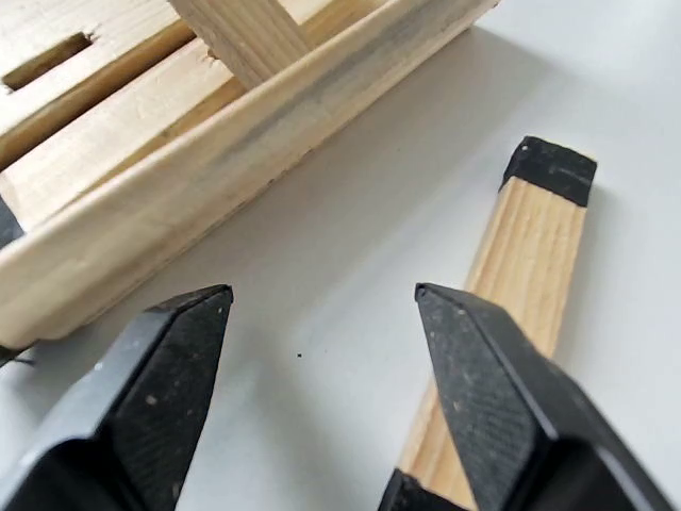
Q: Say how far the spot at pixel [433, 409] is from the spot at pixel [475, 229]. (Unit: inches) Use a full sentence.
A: The distance separating the spot at pixel [433, 409] and the spot at pixel [475, 229] is roughly 3 inches.
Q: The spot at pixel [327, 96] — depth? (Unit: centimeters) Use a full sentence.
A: In camera coordinates, the spot at pixel [327, 96] has a depth of 10 centimeters.
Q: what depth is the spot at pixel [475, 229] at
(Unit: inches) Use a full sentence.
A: The spot at pixel [475, 229] appears at a camera distance of 5 inches.
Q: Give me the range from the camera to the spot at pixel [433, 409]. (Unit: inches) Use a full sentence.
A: The z-distance from the camera to the spot at pixel [433, 409] is 3 inches.
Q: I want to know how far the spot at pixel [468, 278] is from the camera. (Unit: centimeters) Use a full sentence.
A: The camera is separated from the spot at pixel [468, 278] by 11 centimeters.
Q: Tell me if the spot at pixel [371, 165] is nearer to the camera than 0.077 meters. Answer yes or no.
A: no
